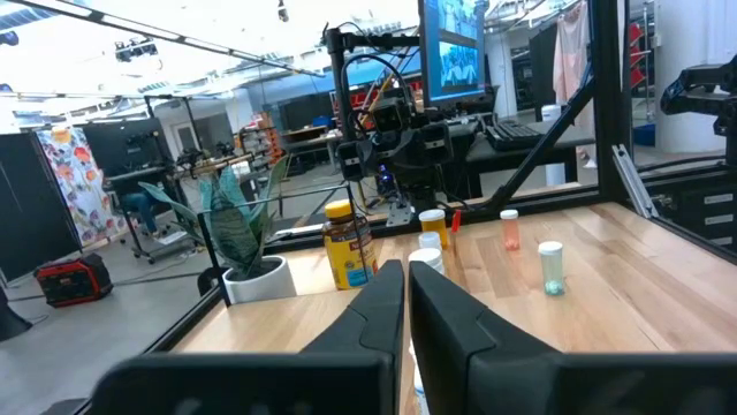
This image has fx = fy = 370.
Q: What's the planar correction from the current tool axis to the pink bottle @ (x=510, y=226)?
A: 180 mm to the right; 140 mm down.
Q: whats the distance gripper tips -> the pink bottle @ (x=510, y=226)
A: 444 mm.
